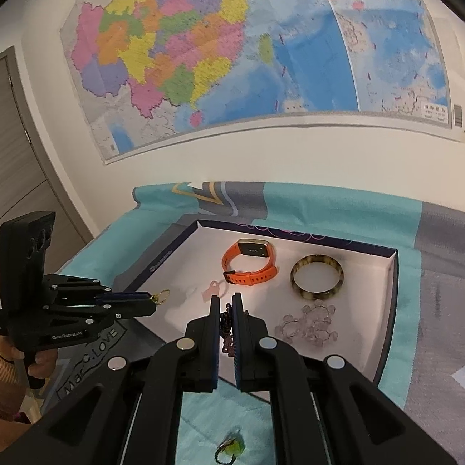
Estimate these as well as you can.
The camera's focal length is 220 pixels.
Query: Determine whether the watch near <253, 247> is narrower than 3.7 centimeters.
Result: no
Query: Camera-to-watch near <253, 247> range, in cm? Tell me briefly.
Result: About 28.1 centimeters from the camera.
